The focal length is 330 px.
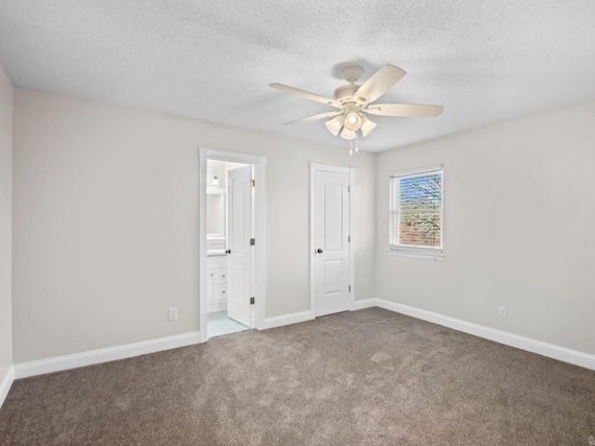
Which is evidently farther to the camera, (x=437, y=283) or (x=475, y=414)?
(x=437, y=283)

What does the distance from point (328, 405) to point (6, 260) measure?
275 centimetres

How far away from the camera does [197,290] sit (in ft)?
12.1

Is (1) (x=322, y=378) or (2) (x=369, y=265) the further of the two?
(2) (x=369, y=265)

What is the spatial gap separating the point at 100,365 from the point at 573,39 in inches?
175

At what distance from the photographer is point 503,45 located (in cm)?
210

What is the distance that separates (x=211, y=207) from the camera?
5502 mm

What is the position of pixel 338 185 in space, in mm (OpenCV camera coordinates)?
(607, -557, 4872)

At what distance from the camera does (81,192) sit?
3.11 meters

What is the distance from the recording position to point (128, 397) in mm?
2556

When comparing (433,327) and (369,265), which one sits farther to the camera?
(369,265)

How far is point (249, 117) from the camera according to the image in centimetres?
361

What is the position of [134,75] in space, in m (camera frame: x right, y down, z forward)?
(-1.29, -1.17, 2.66)

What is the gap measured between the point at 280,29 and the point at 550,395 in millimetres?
3293

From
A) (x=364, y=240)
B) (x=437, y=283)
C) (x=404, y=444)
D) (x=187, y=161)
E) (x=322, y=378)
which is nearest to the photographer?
(x=404, y=444)

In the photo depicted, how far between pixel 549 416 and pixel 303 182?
3.41 metres

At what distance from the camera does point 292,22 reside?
1920 millimetres

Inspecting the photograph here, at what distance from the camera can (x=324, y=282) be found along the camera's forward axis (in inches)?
187

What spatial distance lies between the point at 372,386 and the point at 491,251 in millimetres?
2217

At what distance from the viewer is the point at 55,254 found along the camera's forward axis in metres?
3.01

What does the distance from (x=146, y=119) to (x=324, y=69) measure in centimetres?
200

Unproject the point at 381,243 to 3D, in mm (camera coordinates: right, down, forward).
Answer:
(1331, 331, 5211)

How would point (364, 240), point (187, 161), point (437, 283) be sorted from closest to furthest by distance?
point (187, 161) → point (437, 283) → point (364, 240)
